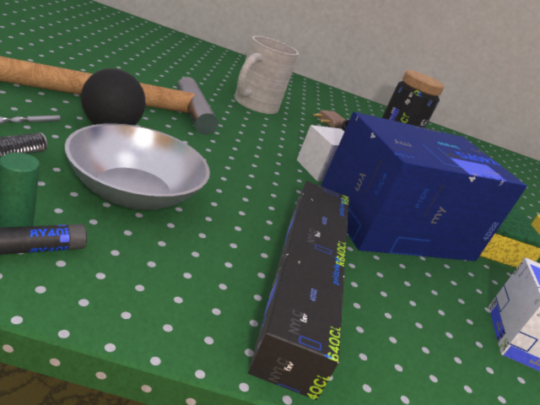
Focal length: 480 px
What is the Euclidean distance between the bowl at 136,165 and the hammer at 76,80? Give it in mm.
153 millimetres
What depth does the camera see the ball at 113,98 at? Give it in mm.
443 millimetres
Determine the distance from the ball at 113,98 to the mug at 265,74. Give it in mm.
259 millimetres
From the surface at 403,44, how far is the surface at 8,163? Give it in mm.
775 millimetres
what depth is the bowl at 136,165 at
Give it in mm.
430 millimetres
